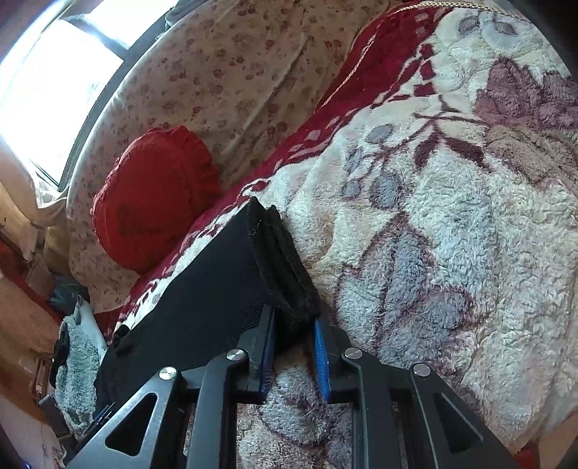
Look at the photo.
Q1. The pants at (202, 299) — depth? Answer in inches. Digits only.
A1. 6.5

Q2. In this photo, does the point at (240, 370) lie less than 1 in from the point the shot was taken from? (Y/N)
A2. N.

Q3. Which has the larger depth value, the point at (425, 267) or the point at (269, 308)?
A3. point at (269, 308)

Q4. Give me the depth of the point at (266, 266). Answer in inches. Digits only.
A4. 5.1

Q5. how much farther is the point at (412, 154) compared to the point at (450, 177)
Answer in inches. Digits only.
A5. 1.0

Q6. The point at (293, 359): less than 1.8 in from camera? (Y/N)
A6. N.

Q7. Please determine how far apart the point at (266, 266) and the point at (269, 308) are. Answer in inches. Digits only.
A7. 1.0

